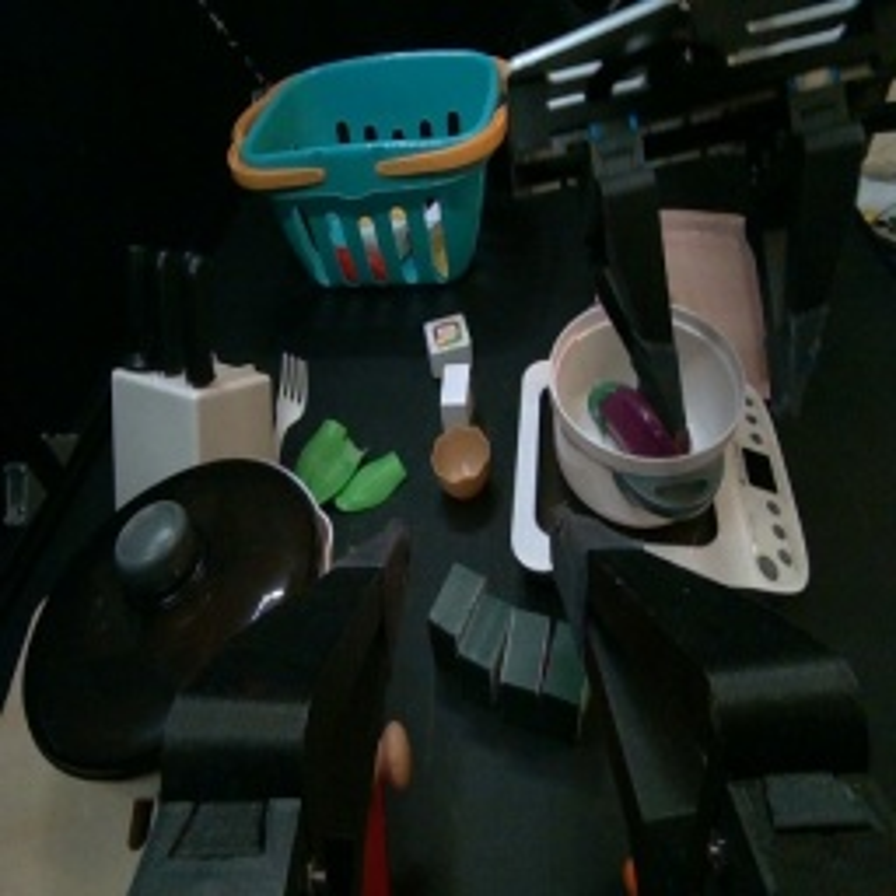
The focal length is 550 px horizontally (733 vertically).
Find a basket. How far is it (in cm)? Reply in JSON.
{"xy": [365, 159], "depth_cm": 46.4}
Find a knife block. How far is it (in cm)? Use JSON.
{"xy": [176, 404], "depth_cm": 30.3}
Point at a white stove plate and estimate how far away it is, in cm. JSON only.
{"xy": [750, 526], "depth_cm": 32.9}
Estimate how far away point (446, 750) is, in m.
0.316
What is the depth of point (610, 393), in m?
0.371
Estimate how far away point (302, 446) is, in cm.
46.4
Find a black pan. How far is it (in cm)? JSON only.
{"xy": [159, 579], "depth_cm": 18.8}
